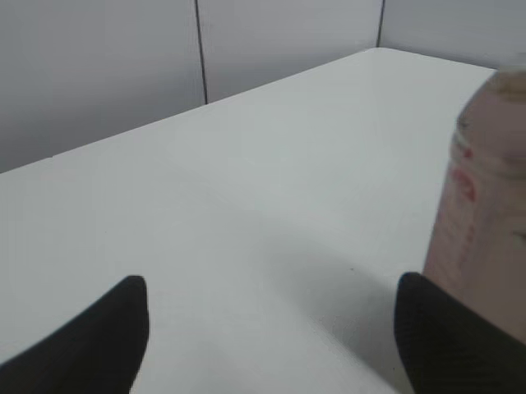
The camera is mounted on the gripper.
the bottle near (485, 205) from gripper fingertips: 8.9 cm.
